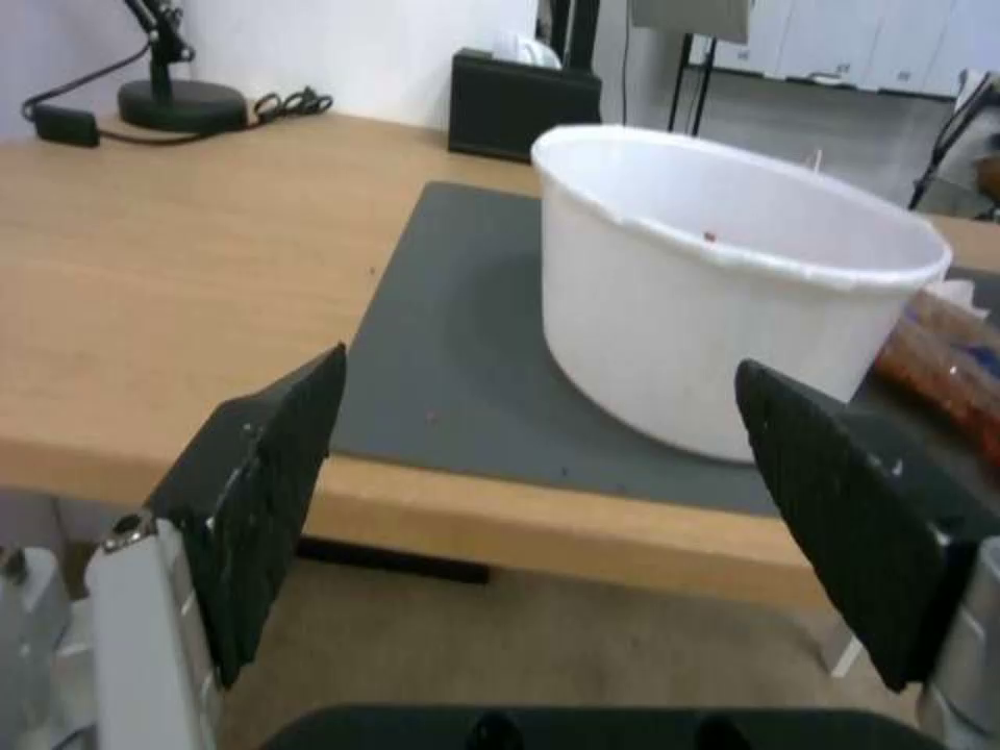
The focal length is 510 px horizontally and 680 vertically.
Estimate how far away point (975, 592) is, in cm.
6.9
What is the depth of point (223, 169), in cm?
53.5
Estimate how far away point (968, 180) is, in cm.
179.4
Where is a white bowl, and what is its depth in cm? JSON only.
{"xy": [699, 256], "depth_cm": 21.8}
